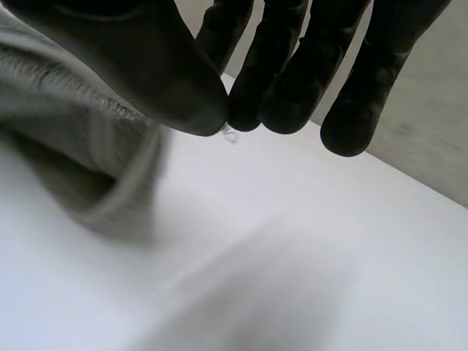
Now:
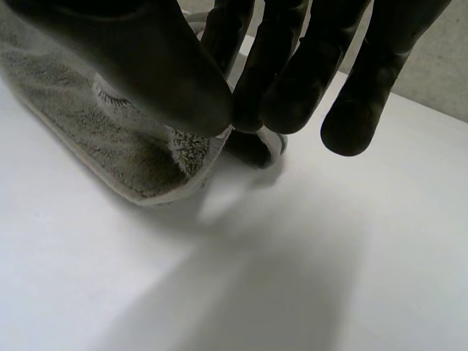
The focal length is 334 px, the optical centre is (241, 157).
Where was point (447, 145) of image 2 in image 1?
[452, 240]
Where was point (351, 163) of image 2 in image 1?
[351, 258]
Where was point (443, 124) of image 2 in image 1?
[450, 214]
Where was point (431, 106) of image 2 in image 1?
[440, 191]
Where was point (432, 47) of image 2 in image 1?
[444, 135]
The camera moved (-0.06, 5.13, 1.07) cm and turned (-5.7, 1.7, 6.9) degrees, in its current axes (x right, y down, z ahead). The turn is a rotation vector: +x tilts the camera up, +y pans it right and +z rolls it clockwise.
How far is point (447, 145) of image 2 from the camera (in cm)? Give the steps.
Match in image 1: (452, 240)
Lens distortion: small
With the camera's turn undone = (452, 240) rotated by (5.7, -1.7, -6.9) degrees = (441, 180)
Disparity in y = 180 − 145 = 35 px
Pixels from centre = 180 − 157 = 23 px
Depth = (focal length × move down − pixels from centre × move ahead) / disparity = (334 × 5.13 − 23 × 1.07) / 35 = (1713.42 − 24.61) / 35 = 1688.81 / 35 = 48.3 cm
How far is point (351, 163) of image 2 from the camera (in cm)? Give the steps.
Match in image 1: (351, 258)
Lens distortion: small
With the camera's turn undone = (351, 258) rotated by (5.7, -1.7, -6.9) degrees = (347, 209)
Disparity in y = 209 − 163 = 46 px
Pixels from centre = 209 − 157 = 52 px
Depth = (focal length × move down − pixels from centre × move ahead) / disparity = (334 × 5.13 − 52 × 1.07) / 46 = (1713.42 − 55.64) / 46 = 1657.78 / 46 = 36.0 cm
